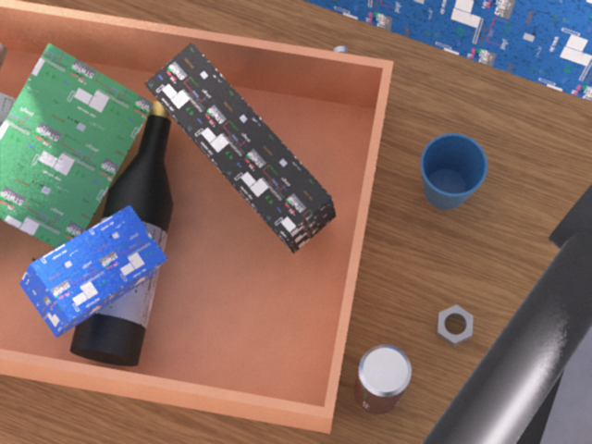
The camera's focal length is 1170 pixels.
[request] Give me the depth of the surface at <444, 79>. Answer in m. No need to be exact. Just the number.
[reply] 1.4
[request] depth from camera for the surface at <108, 324>
Answer in m. No need to be exact. Just the number.
[reply] 1.2
[request] How far from the camera would you say the nut at pixel <462, 317> is in m? No need to be exact. Just the number.
[reply] 1.3
